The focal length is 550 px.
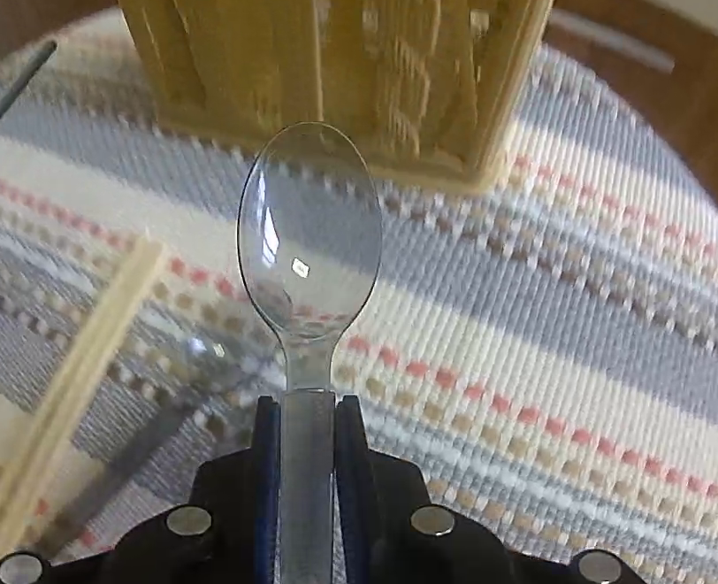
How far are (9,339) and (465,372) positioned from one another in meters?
0.212

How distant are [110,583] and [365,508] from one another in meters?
0.041

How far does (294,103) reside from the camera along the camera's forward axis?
231mm

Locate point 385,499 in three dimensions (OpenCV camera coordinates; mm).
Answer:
(5, 34, 85)

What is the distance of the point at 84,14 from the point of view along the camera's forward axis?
0.463 metres

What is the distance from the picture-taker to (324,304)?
0.130 m

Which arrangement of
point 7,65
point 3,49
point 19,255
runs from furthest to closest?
point 3,49 → point 7,65 → point 19,255

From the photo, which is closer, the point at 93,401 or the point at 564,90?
the point at 93,401

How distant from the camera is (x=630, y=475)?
20.5cm

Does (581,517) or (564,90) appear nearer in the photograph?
(581,517)

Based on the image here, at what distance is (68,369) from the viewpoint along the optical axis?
216 mm

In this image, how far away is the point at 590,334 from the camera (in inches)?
9.16

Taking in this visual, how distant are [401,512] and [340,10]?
16.9cm

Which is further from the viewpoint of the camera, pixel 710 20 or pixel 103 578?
pixel 710 20

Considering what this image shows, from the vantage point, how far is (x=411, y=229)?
253mm

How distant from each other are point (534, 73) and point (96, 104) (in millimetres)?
267

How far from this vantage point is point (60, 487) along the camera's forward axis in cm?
19.4

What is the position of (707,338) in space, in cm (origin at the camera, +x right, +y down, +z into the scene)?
(17.6, 2.3, 23.2)

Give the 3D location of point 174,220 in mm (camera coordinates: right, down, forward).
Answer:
(-89, -35, 252)

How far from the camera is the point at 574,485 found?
20.4 centimetres

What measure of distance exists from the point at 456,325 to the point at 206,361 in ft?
0.355

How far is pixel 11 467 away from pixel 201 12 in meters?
0.213

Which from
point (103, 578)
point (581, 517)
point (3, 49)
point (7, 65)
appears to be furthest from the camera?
point (3, 49)
